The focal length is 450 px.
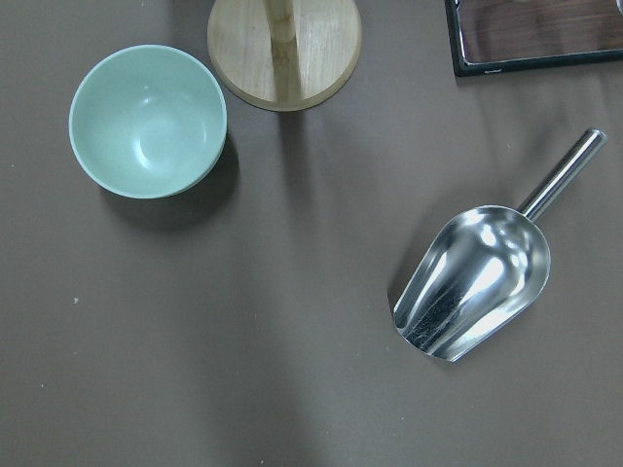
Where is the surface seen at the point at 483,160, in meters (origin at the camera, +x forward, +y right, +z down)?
(0.430, 0.163, -0.069)

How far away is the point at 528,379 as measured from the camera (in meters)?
0.412

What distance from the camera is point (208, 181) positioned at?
43.3 centimetres

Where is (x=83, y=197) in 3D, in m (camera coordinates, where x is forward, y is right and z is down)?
(0.433, -0.221, -0.033)

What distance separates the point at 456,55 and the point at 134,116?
31.1 centimetres

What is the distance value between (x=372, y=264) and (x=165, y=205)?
8.06 inches

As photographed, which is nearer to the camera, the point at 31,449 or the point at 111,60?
the point at 111,60

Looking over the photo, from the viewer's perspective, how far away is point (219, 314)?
1.384 ft

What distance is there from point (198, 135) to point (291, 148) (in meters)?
0.089

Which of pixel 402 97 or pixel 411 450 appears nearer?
pixel 411 450

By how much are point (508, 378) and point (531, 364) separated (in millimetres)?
25

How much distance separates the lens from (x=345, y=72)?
0.431 metres

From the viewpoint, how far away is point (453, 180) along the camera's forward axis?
0.429 metres

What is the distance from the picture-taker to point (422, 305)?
400 millimetres

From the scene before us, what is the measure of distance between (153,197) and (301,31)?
0.213m

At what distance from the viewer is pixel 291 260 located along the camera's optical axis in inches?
16.74

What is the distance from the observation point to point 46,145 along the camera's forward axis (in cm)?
43.8

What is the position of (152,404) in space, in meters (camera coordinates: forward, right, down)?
(0.416, -0.148, 0.159)

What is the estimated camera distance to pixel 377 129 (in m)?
0.435

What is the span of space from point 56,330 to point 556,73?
0.538m
